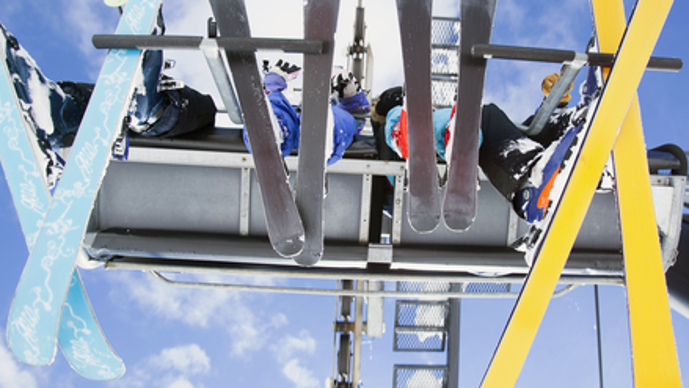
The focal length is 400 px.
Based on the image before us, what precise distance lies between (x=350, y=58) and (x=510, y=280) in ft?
7.76

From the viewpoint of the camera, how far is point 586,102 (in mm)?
1678

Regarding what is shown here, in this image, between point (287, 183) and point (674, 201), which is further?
point (674, 201)

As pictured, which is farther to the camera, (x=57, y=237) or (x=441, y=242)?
(x=441, y=242)

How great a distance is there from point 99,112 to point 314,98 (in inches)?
31.4

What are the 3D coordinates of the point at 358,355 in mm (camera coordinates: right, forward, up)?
(165, 4157, -1595)

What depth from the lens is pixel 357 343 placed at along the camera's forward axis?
4137 millimetres

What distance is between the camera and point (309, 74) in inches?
58.8

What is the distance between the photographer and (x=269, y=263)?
91.2 inches

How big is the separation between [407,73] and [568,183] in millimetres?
736

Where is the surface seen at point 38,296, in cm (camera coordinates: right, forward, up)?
(-113, 167, -37)

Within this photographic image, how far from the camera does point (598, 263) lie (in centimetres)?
200

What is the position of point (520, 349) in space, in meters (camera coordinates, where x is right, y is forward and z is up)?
(0.70, 1.59, -0.61)

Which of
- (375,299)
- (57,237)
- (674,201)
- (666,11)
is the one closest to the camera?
(666,11)

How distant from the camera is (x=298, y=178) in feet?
5.21

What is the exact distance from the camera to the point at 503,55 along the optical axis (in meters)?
1.34

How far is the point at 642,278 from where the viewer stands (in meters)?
1.44

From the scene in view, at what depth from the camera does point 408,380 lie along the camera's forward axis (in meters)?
4.88

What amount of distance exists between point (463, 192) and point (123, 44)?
1380mm

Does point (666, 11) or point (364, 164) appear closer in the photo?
point (666, 11)

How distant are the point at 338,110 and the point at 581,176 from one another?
1.09 metres

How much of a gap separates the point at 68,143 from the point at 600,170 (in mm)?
2291

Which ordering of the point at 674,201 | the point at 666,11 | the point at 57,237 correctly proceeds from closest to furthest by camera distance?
the point at 666,11
the point at 57,237
the point at 674,201
